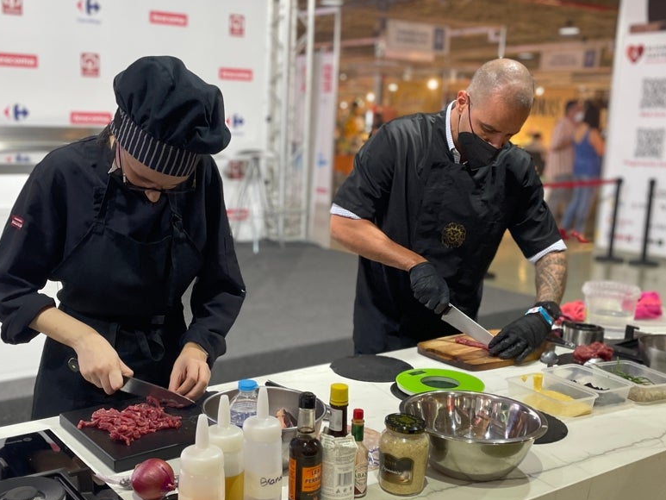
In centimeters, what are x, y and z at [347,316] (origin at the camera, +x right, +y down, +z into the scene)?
(10, 50, 542)

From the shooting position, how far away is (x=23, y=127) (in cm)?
528

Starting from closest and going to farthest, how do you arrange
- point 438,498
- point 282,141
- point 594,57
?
point 438,498
point 282,141
point 594,57

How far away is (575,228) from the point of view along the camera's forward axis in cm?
910

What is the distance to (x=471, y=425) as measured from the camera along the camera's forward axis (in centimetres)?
167

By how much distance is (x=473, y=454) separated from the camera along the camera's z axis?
56.0 inches

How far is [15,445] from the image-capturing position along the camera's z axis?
143cm

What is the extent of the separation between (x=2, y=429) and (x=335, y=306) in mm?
4183

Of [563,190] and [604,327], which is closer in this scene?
[604,327]

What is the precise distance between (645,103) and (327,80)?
3747 mm

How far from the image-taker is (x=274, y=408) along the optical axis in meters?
1.66

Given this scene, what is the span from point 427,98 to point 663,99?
923 cm

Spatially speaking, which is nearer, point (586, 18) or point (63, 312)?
point (63, 312)

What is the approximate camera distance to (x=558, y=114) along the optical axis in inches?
699

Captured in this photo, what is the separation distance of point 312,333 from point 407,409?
3370 mm

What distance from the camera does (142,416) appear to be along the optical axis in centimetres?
153

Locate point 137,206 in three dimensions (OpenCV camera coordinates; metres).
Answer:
(-0.46, -0.10, 1.62)

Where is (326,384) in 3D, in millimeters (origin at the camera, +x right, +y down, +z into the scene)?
(-19, 364, 1941)

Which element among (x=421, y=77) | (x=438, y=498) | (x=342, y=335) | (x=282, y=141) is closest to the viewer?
(x=438, y=498)

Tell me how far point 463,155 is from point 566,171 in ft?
25.3

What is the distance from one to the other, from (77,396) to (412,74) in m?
18.5

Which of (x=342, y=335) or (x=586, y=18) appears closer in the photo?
(x=342, y=335)

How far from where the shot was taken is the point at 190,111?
1418 millimetres
